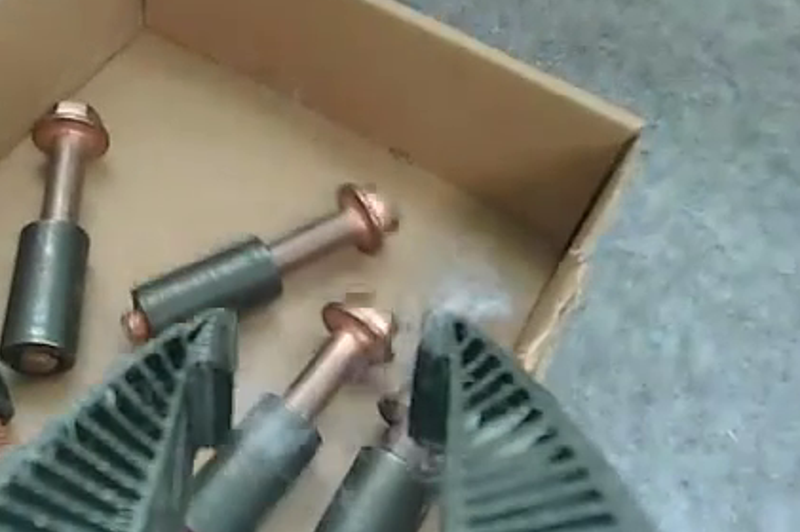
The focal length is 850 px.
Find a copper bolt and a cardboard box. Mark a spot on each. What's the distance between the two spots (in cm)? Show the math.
Copper bolt: pixel (363, 331), depth ≈ 21.0 cm
Cardboard box: pixel (253, 80), depth ≈ 27.4 cm
Gap in the image plane ≈ 7.5 cm
Depth gap = 27.4 − 21.0 = 6.4 cm
Total distance = √(gap in the image plane² + depth gap²) = √(7.5² + 6.4²) = 9.9 cm
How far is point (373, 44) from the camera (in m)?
0.234
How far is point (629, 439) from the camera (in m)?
0.215
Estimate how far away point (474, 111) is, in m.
0.230
